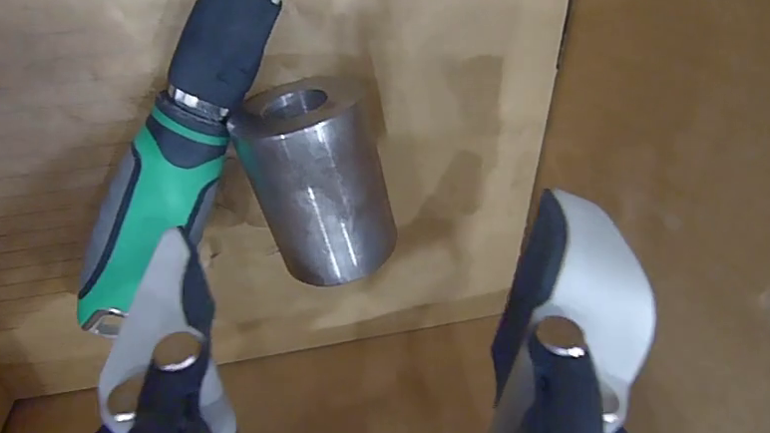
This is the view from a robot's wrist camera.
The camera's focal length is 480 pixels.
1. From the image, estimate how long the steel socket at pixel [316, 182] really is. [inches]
2.4 inches.
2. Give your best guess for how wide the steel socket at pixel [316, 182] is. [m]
0.036 meters.
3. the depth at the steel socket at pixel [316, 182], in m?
0.129 meters.
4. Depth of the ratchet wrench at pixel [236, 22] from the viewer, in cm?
11.9 centimeters.
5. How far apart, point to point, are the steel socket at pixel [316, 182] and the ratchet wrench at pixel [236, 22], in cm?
4.5 centimeters.
